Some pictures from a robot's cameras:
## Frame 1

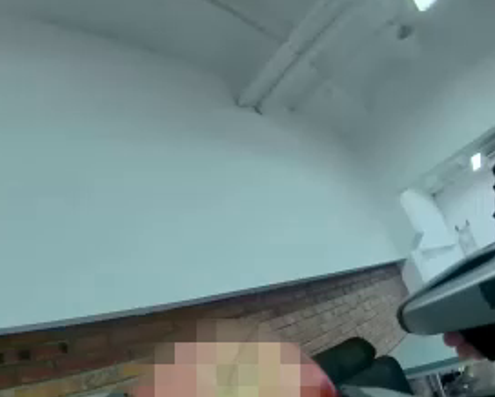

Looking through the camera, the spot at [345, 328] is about 1.53 m away.
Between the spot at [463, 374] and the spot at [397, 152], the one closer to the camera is the spot at [463, 374].
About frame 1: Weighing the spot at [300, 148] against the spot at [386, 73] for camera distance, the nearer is the spot at [300, 148].
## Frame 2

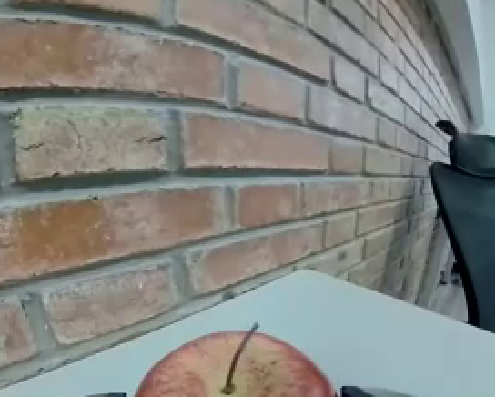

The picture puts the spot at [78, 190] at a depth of 0.17 m.
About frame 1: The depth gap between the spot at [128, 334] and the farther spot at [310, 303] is 0.68 m.
